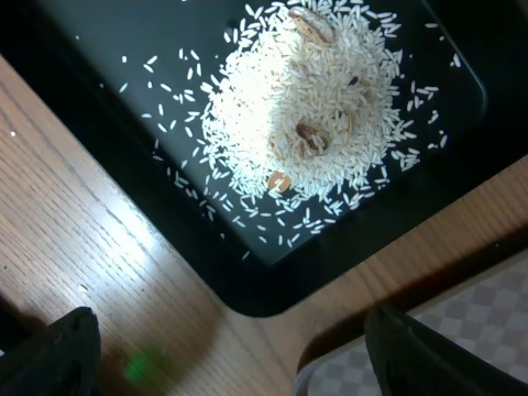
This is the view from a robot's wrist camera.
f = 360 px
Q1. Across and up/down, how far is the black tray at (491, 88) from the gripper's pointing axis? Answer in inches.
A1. Right: 5.3 inches, up: 1.7 inches

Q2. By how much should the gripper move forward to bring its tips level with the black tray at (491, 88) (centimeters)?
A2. 11.8 centimeters

